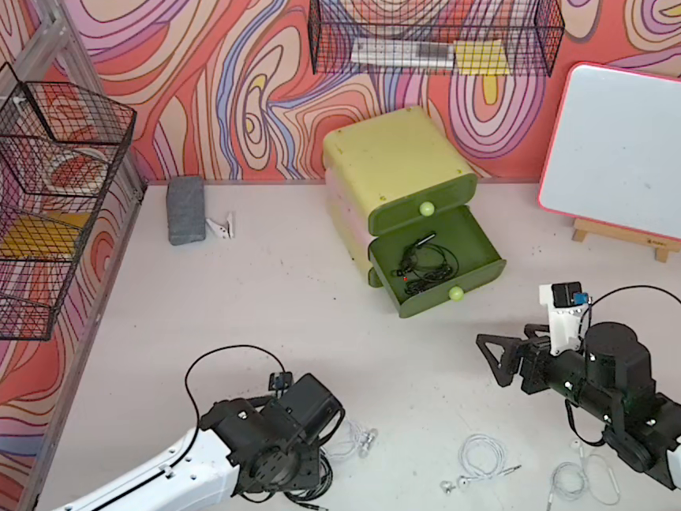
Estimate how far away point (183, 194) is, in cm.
116.6
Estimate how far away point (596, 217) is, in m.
1.093
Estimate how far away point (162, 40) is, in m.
1.013
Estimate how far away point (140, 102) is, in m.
1.106
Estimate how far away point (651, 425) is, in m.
0.626
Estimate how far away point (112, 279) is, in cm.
110.3
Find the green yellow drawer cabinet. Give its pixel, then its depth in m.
(398, 191), 0.907 m
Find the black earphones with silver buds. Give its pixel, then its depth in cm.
(418, 278), 96.0 cm
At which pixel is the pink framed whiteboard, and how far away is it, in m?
(656, 154), 1.032 m
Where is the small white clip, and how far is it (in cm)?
(224, 231), 111.3 cm
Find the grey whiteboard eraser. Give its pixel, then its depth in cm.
(186, 198), 116.2 cm
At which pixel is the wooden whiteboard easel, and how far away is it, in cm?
(662, 249), 107.4 cm
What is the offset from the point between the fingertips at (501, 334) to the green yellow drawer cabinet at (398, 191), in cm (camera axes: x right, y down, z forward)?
-14.8, -21.2, 7.0
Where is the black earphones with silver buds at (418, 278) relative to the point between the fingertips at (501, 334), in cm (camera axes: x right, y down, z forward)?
-11.3, -7.2, 12.3
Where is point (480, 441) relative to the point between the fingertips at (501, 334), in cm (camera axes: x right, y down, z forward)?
-2.5, 16.9, 3.9
